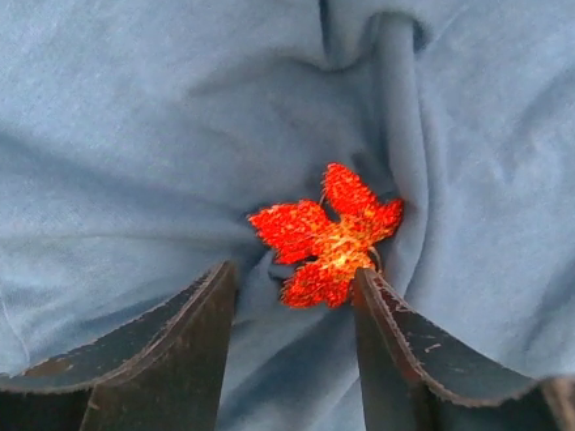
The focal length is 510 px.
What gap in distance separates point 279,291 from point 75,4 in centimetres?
9.7

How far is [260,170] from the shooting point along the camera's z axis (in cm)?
15.3

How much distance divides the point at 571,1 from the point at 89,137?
0.146 metres

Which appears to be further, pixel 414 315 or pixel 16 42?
pixel 16 42

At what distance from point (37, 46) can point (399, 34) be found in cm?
9.8

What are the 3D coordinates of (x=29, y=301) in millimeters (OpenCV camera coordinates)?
(-76, 25, 155)

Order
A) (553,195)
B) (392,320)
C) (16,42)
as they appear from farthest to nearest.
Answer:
(553,195) > (16,42) > (392,320)

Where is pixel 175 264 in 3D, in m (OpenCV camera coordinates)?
(-0.034, 0.015, 0.158)

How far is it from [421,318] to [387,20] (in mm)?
84

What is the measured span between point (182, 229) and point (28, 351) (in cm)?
6.0

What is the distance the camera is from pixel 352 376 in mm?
170

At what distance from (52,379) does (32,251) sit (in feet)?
0.311

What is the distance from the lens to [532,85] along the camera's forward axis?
153mm

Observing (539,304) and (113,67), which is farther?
(539,304)

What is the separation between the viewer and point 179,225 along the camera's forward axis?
15.5cm

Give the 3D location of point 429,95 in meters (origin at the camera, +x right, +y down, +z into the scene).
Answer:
(0.043, -0.036, 0.152)

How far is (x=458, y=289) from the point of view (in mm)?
169

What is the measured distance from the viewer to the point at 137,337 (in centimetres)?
9.1

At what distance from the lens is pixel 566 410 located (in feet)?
0.105

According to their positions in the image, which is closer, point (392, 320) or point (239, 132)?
point (392, 320)

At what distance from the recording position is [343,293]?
155mm

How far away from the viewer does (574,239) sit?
0.166m

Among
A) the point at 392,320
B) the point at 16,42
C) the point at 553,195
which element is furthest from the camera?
the point at 553,195
